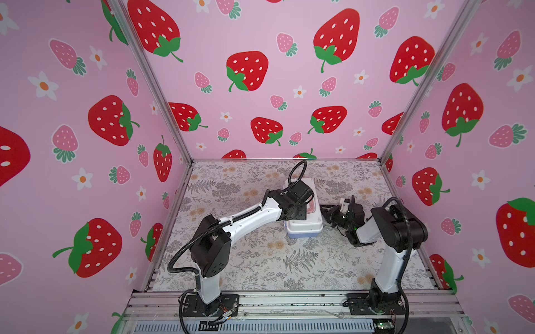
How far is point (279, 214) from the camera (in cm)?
58.7
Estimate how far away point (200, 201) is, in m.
1.055
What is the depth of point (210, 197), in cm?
107.3
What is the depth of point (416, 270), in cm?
84.1
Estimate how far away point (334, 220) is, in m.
0.897
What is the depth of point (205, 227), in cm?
48.7
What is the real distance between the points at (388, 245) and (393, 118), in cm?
76.5
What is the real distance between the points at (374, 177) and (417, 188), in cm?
22.5
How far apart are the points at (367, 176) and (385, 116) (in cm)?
33.5
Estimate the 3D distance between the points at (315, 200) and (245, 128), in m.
0.552
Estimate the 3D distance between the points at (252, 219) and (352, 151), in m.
0.938
